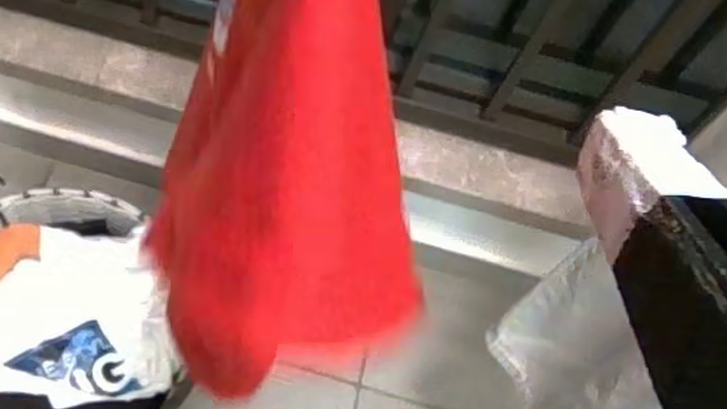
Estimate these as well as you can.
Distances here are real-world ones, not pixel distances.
- Euclidean the spot at x=477, y=399–the spot at x=147, y=391: 0.542 m
- depth reading for the spot at x=384, y=379: 1.233 m
- the spot at x=477, y=399 observed depth: 1.283 m
- less depth (the spot at x=147, y=391 vs the spot at x=439, y=31): The spot at x=147, y=391
